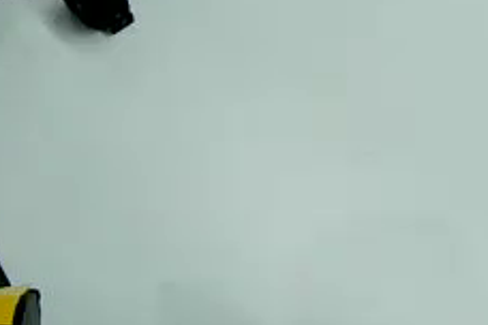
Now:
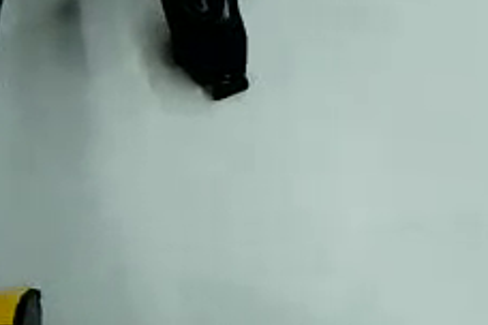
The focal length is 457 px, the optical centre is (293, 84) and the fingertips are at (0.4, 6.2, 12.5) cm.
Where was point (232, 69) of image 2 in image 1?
[120, 10]
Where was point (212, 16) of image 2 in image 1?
out of view
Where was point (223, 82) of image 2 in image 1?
[115, 20]
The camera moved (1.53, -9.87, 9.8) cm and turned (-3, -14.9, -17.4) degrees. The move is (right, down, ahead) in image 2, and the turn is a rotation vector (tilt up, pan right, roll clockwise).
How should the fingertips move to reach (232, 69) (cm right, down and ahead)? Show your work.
Match in image 1: (120, 10)
Lens distortion: too large to triangulate
Estimated depth ~ 28.3 cm
Right of the camera = (x - centre x) * depth / focal length = (232 - 293) * 28.3 / 457 = -3.8 cm
Down from the camera = (y - centre y) * depth / focal length = (69 - 84) * 28.3 / 457 = -0.9 cm
Offset = (right, down, depth) - fingertips = (-3.8, -0.9, 28.3) - (0.4, 6.2, 12.5) = (-4.2, -7.1, 15.8) cm
Between the fingers? no
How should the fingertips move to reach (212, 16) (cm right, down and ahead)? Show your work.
Match in image 1: out of view, so can't triangulate
Estimated depth ~ 26.4 cm
Right of the camera ~ -4.8 cm
Down from the camera ~ -4.1 cm
Offset = (right, down, depth) - fingertips = (-4.8, -4.1, 26.4) - (0.4, 6.2, 12.5) = (-5.2, -10.3, 13.9) cm
Between the fingers? no
